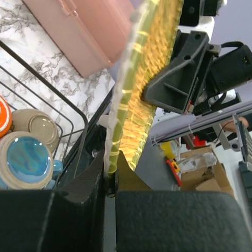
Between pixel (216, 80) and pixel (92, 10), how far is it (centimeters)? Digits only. 38.4
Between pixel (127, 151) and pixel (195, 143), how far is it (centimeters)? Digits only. 139.9
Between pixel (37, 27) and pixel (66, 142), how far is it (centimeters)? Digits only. 33.8
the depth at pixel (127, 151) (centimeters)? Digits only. 19.4
